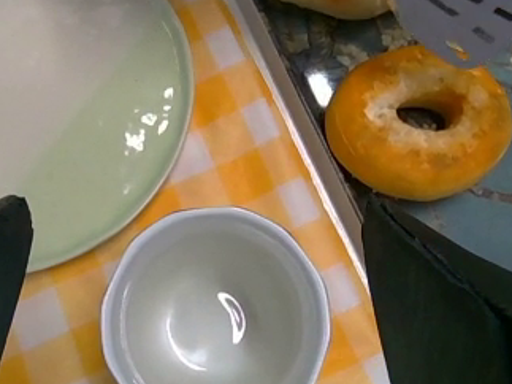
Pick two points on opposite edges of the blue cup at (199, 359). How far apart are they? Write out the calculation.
Physical size ≈ 7.7 cm
Opposite edges: (108, 364), (326, 354)
Size in the image = sqrt((326 - 108)^2 + (364 - 354)^2) = 218 px
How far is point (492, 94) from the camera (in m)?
0.330
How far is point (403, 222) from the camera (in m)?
0.131
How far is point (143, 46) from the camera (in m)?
0.365
